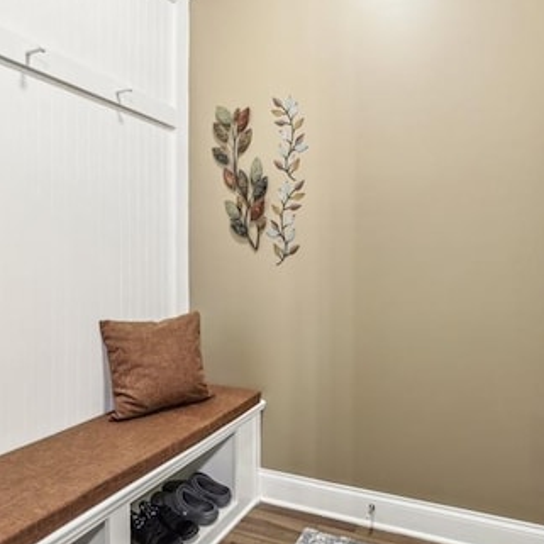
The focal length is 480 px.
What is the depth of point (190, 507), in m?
1.873
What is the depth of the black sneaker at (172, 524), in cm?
176.1
